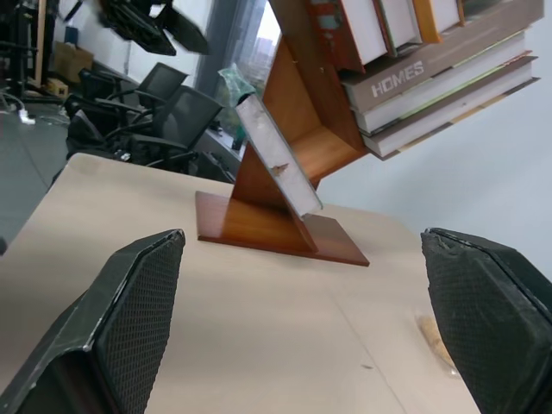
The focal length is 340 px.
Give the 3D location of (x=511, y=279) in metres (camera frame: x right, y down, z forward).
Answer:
(0.047, 0.015, 0.067)

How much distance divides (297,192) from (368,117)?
0.137m

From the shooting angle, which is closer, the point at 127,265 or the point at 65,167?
the point at 127,265

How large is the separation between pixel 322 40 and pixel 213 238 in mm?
296

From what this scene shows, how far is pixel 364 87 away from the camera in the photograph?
1.371 feet

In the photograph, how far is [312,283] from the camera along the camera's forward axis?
0.464 m

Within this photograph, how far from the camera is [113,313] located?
0.207ft

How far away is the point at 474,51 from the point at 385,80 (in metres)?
0.119

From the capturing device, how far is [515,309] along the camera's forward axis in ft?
0.203

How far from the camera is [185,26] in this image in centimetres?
36.3

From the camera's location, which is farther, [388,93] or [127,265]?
[388,93]

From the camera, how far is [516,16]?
1.361 feet

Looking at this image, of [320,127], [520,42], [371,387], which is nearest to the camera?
[371,387]

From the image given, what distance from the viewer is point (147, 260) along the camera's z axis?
0.259ft

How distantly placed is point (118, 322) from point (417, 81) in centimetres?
45.4

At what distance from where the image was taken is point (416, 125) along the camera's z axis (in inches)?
17.39

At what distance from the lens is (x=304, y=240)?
1.828 ft

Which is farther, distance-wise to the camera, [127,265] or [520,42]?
[520,42]

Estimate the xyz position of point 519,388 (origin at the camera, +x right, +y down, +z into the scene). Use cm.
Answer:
(4.5, 3.3, 6.1)

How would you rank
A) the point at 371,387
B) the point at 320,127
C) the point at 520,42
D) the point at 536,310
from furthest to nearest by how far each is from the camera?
the point at 320,127 → the point at 520,42 → the point at 371,387 → the point at 536,310

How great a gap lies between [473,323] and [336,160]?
436 millimetres

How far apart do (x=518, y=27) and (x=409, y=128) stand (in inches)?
6.97

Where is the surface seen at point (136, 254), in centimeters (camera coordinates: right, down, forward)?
(-3.1, 1.1, 7.8)
